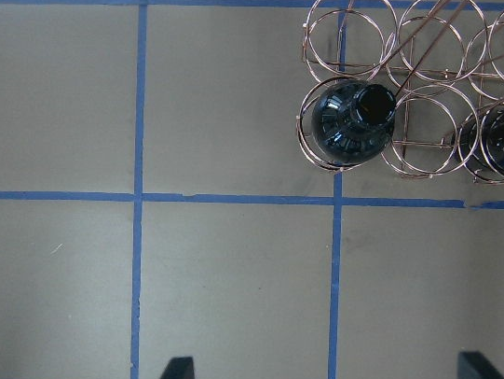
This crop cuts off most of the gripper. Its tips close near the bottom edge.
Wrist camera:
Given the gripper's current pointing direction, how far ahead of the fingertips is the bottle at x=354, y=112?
12.4 centimeters.
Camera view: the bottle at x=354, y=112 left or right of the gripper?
Right.
